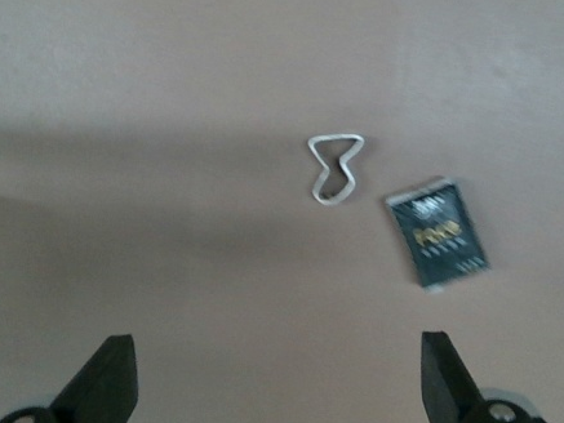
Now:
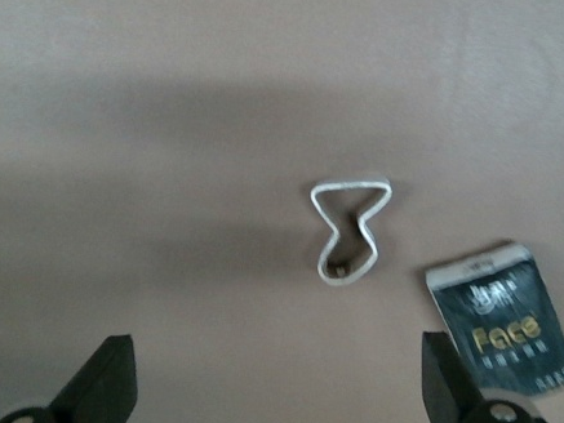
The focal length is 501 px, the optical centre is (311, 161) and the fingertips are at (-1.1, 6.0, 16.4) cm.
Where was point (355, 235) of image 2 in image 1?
[340, 173]
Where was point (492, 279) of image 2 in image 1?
[428, 196]
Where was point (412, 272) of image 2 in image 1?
[378, 198]
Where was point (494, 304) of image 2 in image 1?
[430, 213]
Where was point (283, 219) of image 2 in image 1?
[291, 162]
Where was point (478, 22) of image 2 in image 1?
[419, 32]
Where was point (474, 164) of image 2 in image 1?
[418, 124]
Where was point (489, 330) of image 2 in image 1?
[426, 230]
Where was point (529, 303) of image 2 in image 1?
[453, 213]
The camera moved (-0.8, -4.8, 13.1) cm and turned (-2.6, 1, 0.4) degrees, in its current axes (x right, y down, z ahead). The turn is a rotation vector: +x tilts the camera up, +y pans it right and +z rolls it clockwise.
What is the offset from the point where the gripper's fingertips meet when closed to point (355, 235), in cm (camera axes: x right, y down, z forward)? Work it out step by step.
Match in image 1: (340, 173)
Lens distortion: small
Without the rotation = (340, 173) rotated by (2.6, -1, -0.4) degrees = (331, 150)
Disparity in y = 150 − 235 = -85 px
Pixels from centre = 150 − 161 = -11 px
Depth = (focal length × move down − pixels from centre × move ahead) ÷ disparity = (501 × (-4.8) − (-11) × 13.1) ÷ (-85) = (-2404.8 − (-144.1)) ÷ (-85) = -2260.7 ÷ (-85) = 26.6 cm
Right of the camera = (x − centre x) × depth ÷ focal length = (355 − 311) × 26.6 ÷ 501 = 2.3 cm
Down from the camera = (y − centre y) × depth ÷ focal length = (235 − 161) × 26.6 ÷ 501 = 3.9 cm
From the fingertips = (right, down, depth) − fingertips = (2.3, 3.9, 26.6) − (-1.1, 6.0, 16.4) = (3.4, -2.1, 10.2) cm
Between the fingers? no
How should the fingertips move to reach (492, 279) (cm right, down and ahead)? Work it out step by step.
Match in image 1: (428, 196)
Lens distortion: small
Without the rotation = (428, 196) rotated by (2.6, -1, -0.4) degrees = (419, 172)
Disparity in y = 172 − 279 = -107 px
Pixels from centre = 172 − 161 = 11 px
Depth = (focal length × move down − pixels from centre × move ahead) ÷ disparity = (501 × (-4.8) − 11 × 13.1) ÷ (-107) = (-2404.8 − 144.1) ÷ (-107) = -2548.9 ÷ (-107) = 23.8 cm
Right of the camera = (x − centre x) × depth ÷ focal length = (492 − 311) × 23.8 ÷ 501 = 8.6 cm
Down from the camera = (y − centre y) × depth ÷ focal length = (279 − 161) × 23.8 ÷ 501 = 5.6 cm
From the fingertips = (right, down, depth) − fingertips = (8.6, 5.6, 23.8) − (-1.1, 6.0, 16.4) = (9.7, -0.4, 7.4) cm
Between the fingers? no
